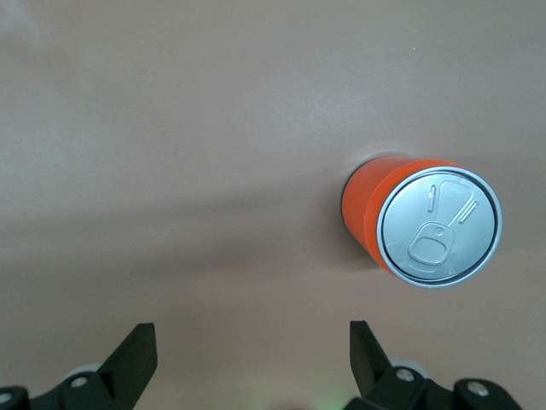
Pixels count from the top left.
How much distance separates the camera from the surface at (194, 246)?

65.4 centimetres

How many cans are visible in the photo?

There is one can visible in the photo.

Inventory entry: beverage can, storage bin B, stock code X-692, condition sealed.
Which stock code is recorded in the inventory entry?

The recorded stock code is X-692.

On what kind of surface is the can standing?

The can is standing on a plain, greyish-beige surface.

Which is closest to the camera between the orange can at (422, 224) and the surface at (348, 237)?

the orange can at (422, 224)

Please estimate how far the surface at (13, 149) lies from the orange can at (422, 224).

73.4 centimetres

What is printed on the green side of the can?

The side is orange, not green.

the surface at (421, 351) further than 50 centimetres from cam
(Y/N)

Y

